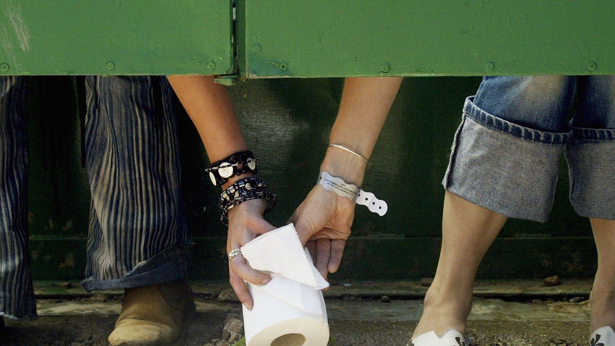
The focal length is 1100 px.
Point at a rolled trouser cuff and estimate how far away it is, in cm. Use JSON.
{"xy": [504, 166], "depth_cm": 142.2}
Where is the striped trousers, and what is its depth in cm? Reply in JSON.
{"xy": [2, 193], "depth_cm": 156.6}
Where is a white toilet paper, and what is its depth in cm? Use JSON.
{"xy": [284, 301], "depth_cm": 128.8}
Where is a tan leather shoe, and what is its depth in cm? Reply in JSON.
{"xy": [153, 319], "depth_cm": 156.2}
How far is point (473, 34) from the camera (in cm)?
111.4
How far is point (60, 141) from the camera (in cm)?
184.3
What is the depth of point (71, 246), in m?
1.87
